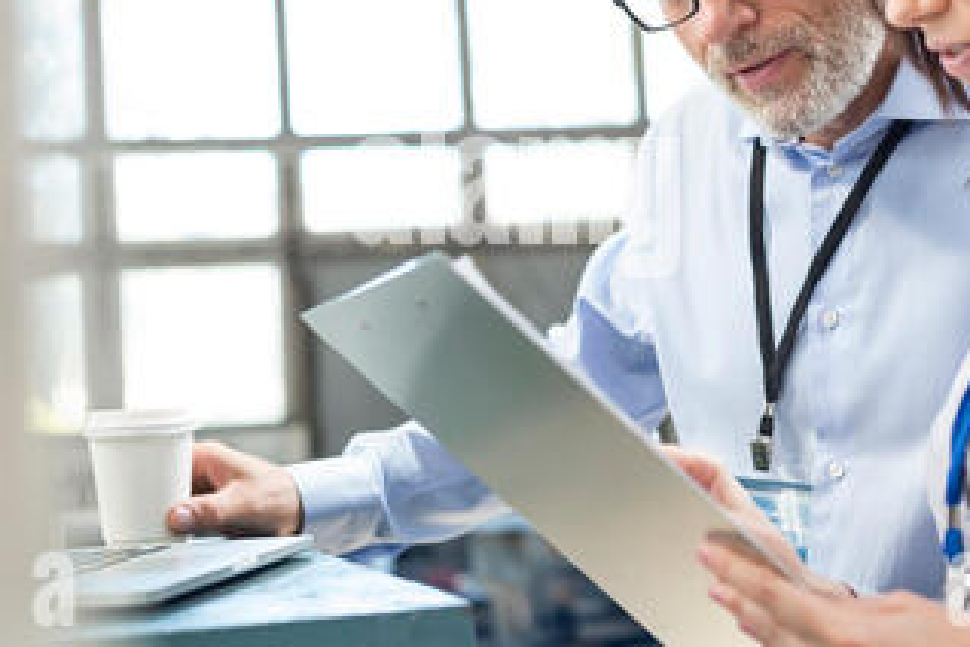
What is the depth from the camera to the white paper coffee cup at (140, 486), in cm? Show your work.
Edge pixels: (140, 409), (140, 544)
Real size across the view ≈ 10.3 cm
Size in pixels = 544 - 409 = 135 px
Focal length ≈ 1320 px
Depth = focal length × real size / size in pixels = 1320 × 10.3 / 135 = 100.7 cm
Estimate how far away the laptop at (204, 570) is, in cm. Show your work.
Edge pixels: (74, 574), (310, 548)
Real size across the view ≈ 14.4 cm
Size in pixels = √((310 - 74)² + (574 - 548)²) = 237 px
Depth = focal length × real size / size in pixels = 1320 × 14.4 / 237 = 80.2 cm
